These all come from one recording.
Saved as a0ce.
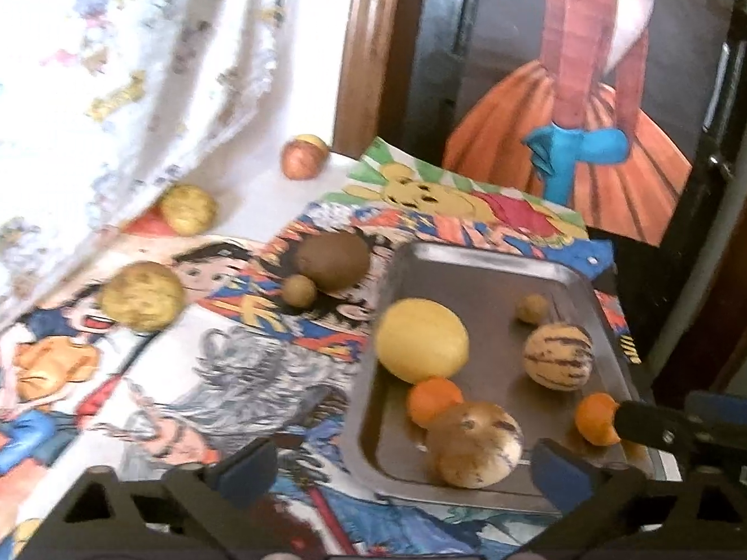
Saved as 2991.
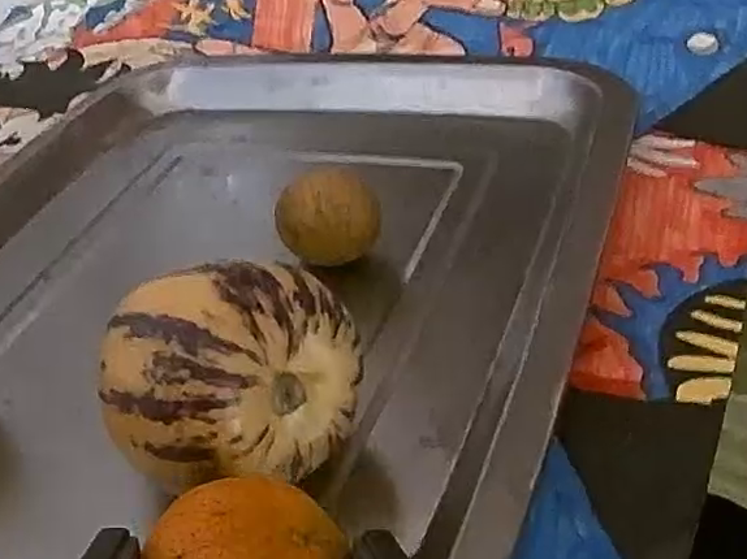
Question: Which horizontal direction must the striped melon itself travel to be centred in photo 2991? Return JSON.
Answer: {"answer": "right"}

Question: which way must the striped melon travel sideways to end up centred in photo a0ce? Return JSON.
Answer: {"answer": "left"}

